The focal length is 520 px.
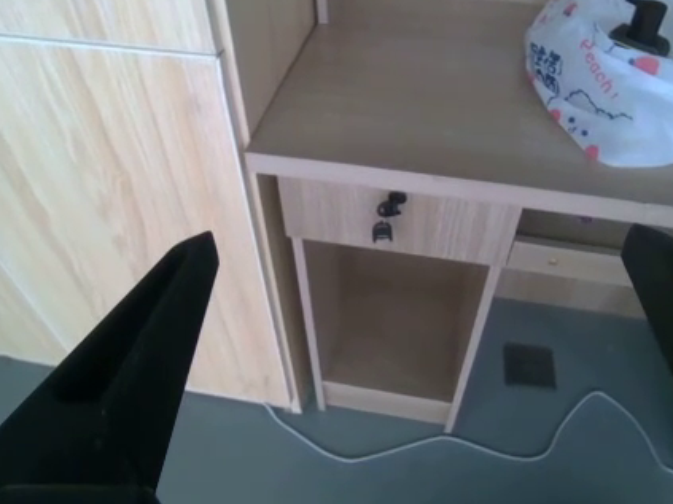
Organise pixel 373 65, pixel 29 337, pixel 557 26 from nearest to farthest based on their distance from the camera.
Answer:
pixel 557 26, pixel 373 65, pixel 29 337

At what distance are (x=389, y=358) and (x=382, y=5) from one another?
58.6 cm

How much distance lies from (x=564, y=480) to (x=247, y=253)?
0.70 metres

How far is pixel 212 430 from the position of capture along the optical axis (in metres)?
0.98

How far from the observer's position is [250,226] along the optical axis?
627 mm

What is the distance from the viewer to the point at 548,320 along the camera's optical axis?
3.585 ft

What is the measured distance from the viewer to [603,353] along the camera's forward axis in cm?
104.0

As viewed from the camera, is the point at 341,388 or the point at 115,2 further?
the point at 341,388

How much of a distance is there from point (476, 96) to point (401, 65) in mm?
107

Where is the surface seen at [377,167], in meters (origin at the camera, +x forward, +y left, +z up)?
(0.532, -0.042, 0.084)

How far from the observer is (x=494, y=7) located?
756mm

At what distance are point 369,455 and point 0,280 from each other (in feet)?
2.20

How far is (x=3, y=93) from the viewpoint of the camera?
0.56m

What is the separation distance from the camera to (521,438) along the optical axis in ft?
3.10

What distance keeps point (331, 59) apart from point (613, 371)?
0.82 metres

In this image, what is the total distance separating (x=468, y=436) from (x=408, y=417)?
118 mm

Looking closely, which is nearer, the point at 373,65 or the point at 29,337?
the point at 373,65

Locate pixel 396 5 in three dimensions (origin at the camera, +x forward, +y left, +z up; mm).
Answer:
(760, -88, 355)

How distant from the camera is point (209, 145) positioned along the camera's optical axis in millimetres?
553

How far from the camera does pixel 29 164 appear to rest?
62.2cm

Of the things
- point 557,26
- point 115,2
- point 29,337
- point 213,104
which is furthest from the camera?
point 29,337

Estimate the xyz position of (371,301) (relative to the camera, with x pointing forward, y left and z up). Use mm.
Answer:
(1027, -70, -100)
